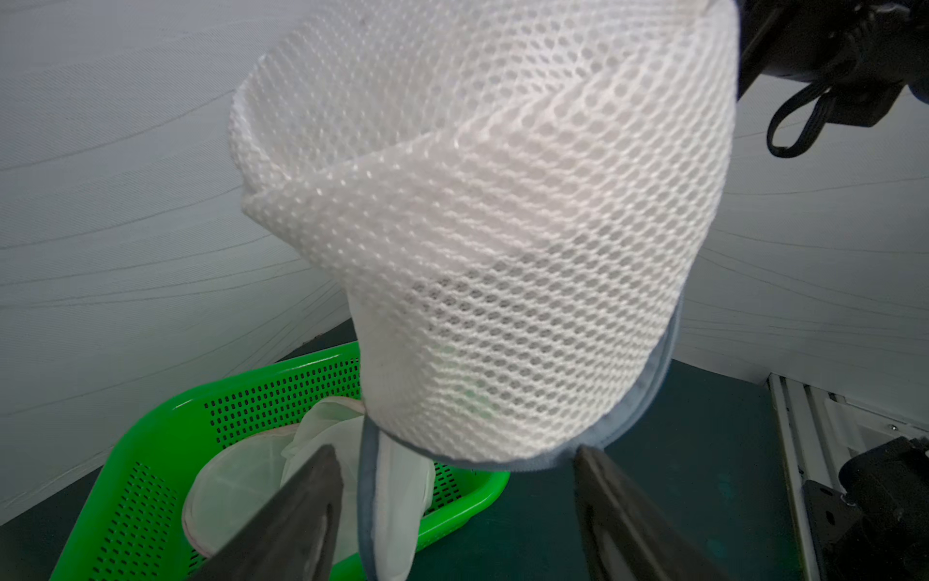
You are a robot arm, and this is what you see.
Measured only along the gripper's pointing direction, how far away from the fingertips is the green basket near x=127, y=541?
0.10 m
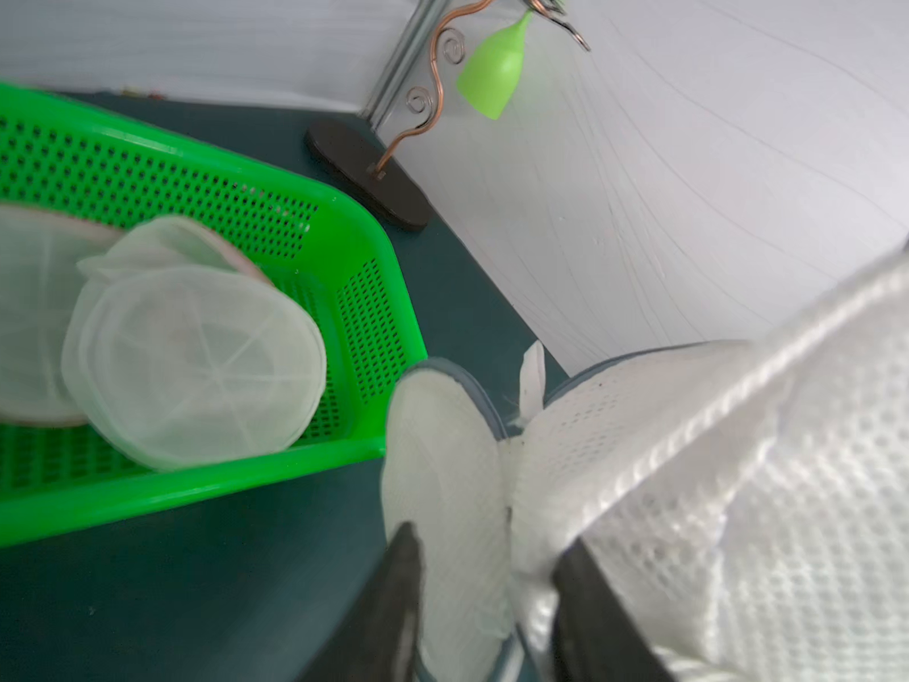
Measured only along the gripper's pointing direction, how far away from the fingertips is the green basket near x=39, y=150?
0.22 m
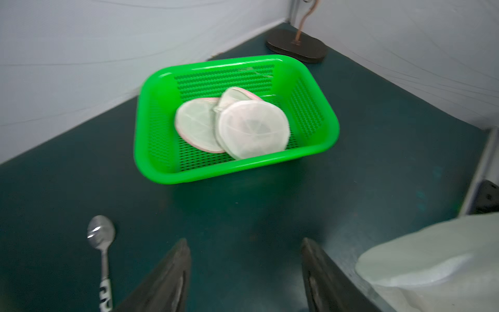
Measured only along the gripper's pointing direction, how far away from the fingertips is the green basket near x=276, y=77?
0.43 m
